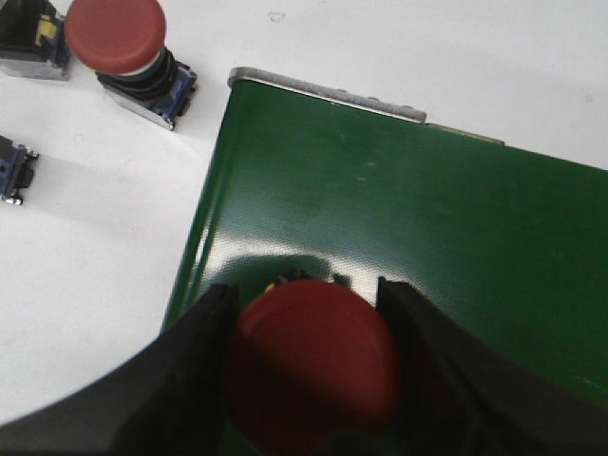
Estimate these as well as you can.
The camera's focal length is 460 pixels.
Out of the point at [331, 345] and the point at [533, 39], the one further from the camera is the point at [533, 39].
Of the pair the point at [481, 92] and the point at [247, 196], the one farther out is the point at [481, 92].
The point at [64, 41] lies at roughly two hundred forty-four millimetres from the camera.
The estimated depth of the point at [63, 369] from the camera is two hundred thirty-six millimetres.
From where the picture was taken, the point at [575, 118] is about two hundred sixty-three millimetres away.
